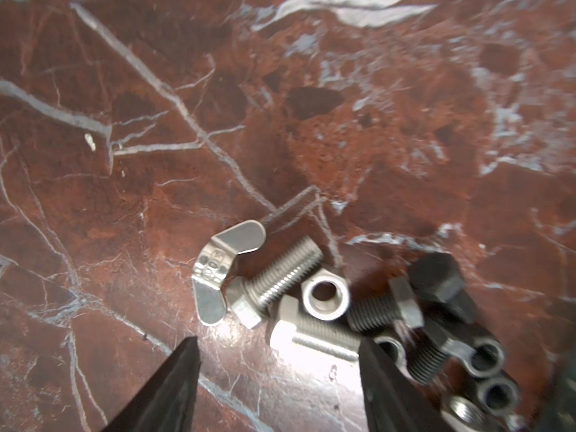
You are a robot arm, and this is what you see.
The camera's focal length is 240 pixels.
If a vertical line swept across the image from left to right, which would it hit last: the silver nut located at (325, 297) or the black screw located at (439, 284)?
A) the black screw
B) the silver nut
A

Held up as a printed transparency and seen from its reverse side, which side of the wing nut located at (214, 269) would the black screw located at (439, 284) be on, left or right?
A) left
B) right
A

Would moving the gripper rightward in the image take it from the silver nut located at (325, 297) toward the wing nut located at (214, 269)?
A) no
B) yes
A

